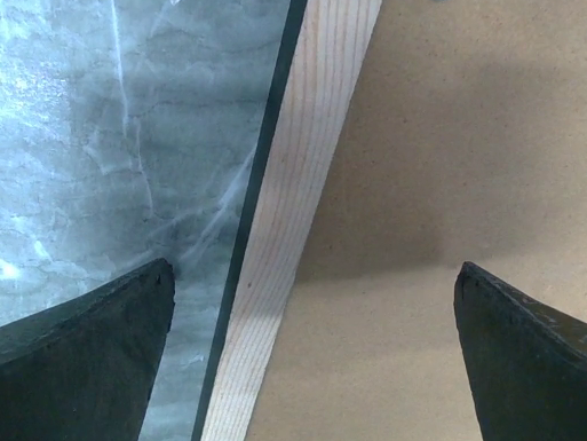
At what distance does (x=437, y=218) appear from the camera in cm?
15.5

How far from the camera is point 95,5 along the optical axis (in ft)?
0.370

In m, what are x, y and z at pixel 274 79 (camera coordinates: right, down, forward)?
(-0.005, -0.036, 0.126)

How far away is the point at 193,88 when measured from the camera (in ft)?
0.412

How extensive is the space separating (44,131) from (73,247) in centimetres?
3.6

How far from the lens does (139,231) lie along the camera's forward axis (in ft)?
0.483

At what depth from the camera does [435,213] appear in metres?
0.154

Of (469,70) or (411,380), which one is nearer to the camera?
(469,70)

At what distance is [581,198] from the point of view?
0.156 m

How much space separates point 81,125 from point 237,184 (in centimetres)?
4.2

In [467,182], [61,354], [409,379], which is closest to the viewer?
[61,354]

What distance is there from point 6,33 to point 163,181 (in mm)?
49

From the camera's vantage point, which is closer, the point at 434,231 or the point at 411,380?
the point at 434,231

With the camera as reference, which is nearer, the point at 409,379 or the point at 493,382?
the point at 493,382

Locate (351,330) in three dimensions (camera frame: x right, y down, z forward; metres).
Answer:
(0.021, 0.040, 0.179)

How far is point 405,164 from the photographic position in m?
0.143

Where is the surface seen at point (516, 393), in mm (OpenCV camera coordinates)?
(44, 34, 95)

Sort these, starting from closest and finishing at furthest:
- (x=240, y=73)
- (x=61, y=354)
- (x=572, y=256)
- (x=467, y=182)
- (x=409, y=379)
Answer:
(x=61, y=354) → (x=240, y=73) → (x=467, y=182) → (x=572, y=256) → (x=409, y=379)

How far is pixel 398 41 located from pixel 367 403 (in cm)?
14.5

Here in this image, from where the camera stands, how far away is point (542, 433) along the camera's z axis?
83mm

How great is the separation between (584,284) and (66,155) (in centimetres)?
17.9

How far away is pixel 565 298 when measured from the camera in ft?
0.593
